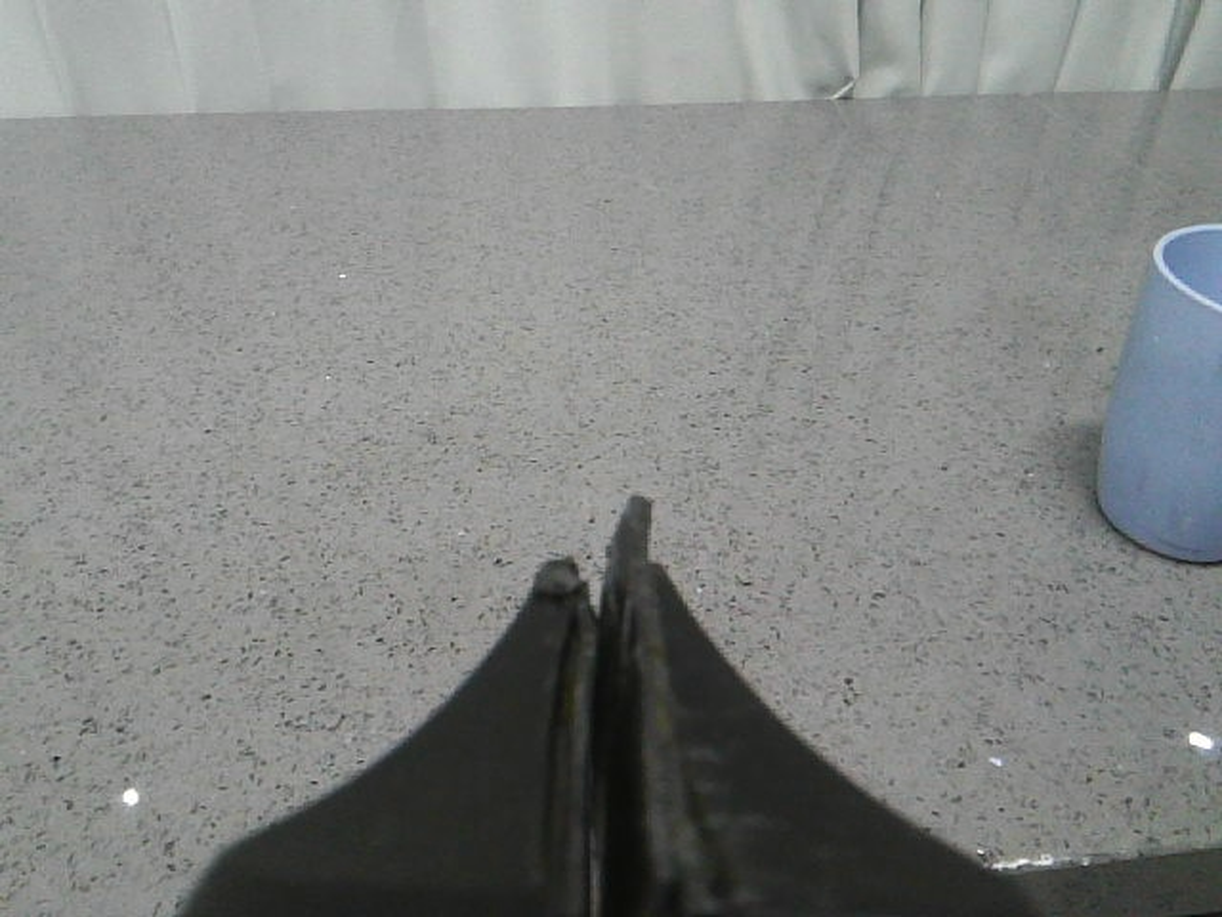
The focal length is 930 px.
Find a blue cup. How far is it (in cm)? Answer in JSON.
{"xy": [1167, 394], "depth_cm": 31.6}
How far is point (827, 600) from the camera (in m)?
0.332
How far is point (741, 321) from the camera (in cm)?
48.8
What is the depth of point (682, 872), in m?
0.062
